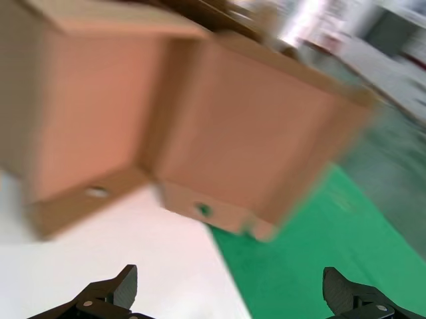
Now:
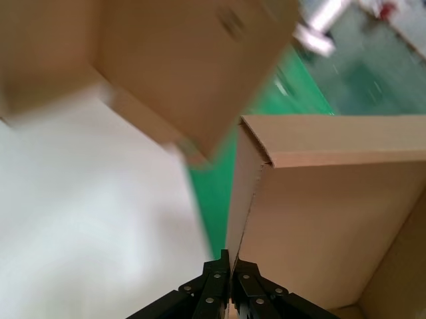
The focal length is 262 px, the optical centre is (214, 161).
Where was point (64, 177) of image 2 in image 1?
[87, 228]
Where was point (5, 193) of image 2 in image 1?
[33, 253]
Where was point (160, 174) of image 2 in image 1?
[176, 214]
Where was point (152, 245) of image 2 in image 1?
[182, 286]
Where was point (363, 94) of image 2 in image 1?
hidden
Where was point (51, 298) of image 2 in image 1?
out of view
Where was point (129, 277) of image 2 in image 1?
out of view
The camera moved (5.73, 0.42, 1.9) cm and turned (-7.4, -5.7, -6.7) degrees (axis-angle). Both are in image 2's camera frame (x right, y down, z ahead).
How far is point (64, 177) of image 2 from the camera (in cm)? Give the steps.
In image 1: (87, 228)
Lens distortion: small
Without the rotation = (87, 228) rotated by (7.4, 5.7, 6.7) degrees = (115, 178)
Parallax in x = 115 − 64 = 51 px
Pixels from centre = 115 − 214 = -99 px
Depth = (focal length × move right − pixels from centre × move ahead) / parallax = (262 × 5.73 − (-99) × 1.9) / 51 = (1501.26 − (-188.1)) / 51 = 1689.36 / 51 = 33.1 cm
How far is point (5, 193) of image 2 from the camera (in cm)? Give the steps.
In image 1: (33, 253)
Lens distortion: small
Without the rotation = (33, 253) rotated by (7.4, 5.7, 6.7) degrees = (67, 194)
Parallax in x = 67 − 5 = 62 px
Pixels from centre = 67 − 214 = -147 px
Depth = (focal length × move right − pixels from centre × move ahead) / parallax = (262 × 5.73 − (-147) × 1.9) / 62 = (1501.26 − (-279.3)) / 62 = 1780.56 / 62 = 28.7 cm
